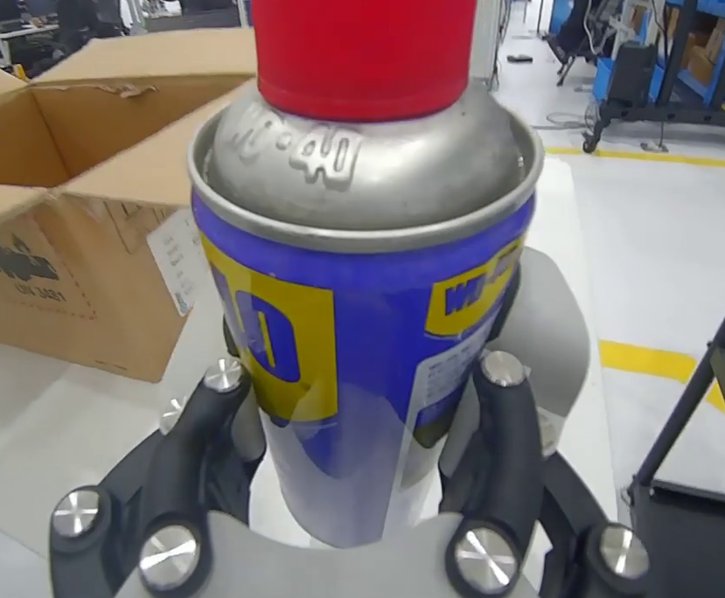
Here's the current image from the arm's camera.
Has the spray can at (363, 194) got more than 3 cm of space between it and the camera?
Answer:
Yes.
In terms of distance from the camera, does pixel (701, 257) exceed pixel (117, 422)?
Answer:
Yes.
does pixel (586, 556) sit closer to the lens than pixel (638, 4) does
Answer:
Yes.
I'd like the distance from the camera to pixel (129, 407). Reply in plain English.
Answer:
In this image, the depth of pixel (129, 407) is roughly 29.1 cm.
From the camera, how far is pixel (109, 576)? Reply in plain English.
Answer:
From the viewpoint of this photo, pixel (109, 576) is 6.4 cm away.
